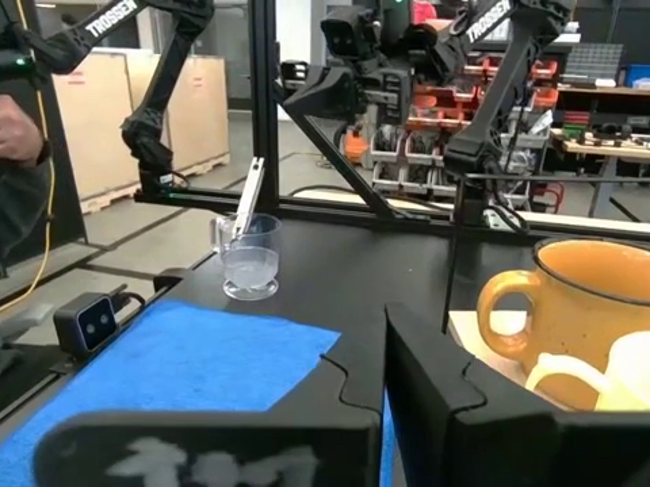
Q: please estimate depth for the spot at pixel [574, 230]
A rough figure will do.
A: The spot at pixel [574, 230] sits about 28 inches away.
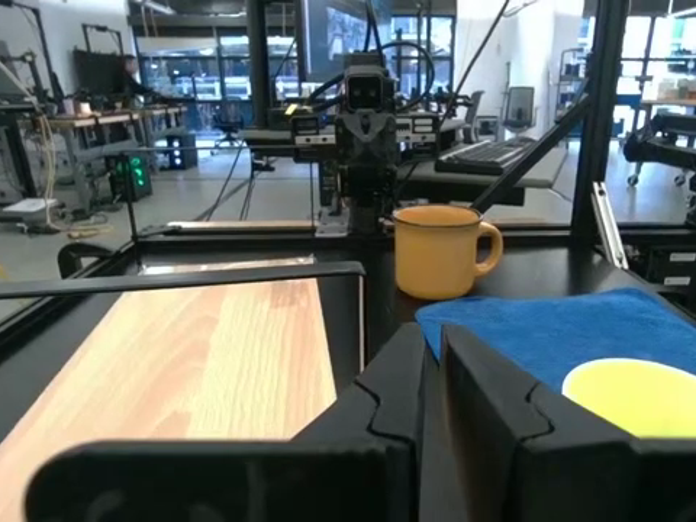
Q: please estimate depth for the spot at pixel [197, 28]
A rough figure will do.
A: The spot at pixel [197, 28] sits about 181 inches away.
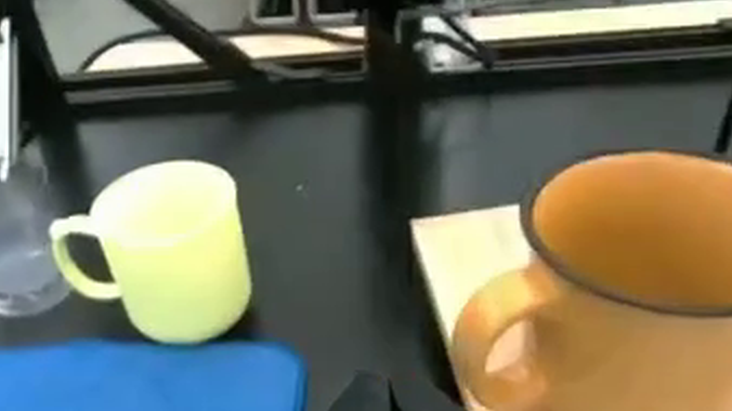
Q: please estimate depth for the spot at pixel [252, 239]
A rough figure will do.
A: The spot at pixel [252, 239] sits about 21 inches away.
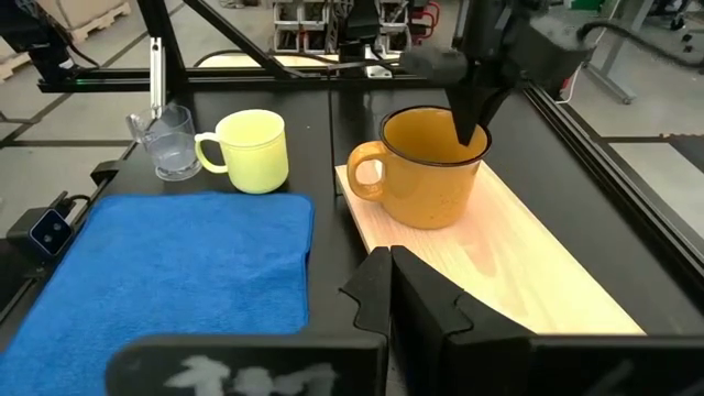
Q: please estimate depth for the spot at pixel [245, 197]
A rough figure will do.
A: The spot at pixel [245, 197] sits about 19 inches away.
